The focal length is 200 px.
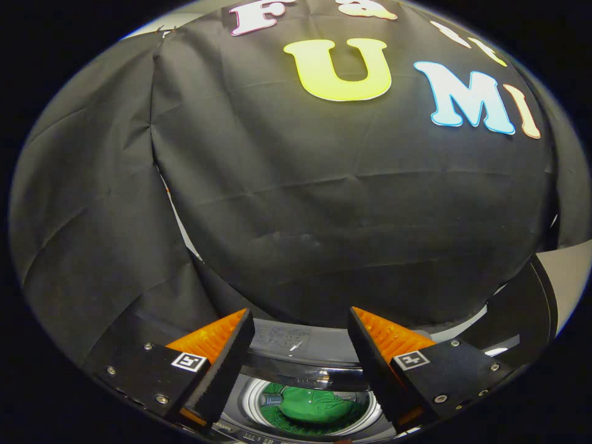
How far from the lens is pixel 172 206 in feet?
1.783

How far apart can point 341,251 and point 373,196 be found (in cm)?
21.9

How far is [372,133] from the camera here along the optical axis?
473 millimetres

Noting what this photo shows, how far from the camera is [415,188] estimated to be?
1.686ft

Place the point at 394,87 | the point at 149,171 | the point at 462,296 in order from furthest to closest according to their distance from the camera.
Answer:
the point at 462,296 → the point at 149,171 → the point at 394,87

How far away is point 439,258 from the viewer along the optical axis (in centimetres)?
55.5

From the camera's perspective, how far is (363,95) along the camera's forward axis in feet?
1.402

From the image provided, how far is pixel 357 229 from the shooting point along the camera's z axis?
0.597m

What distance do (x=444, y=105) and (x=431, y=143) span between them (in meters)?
0.167

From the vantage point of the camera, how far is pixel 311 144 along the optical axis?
0.504 m

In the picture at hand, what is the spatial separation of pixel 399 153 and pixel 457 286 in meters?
0.613

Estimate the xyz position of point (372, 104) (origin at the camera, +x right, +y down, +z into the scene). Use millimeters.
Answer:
(203, -373, 435)

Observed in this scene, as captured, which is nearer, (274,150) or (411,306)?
(274,150)

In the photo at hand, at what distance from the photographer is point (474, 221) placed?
0.493m

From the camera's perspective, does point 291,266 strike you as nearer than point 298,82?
No

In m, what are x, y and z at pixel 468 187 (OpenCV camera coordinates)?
(0.548, -0.135, 0.464)

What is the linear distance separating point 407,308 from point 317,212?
1.874 feet

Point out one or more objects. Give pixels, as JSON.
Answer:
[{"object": "raised dark lid", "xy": [527, 308]}, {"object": "green garment", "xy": [312, 404]}, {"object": "washing machine", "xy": [300, 363]}]
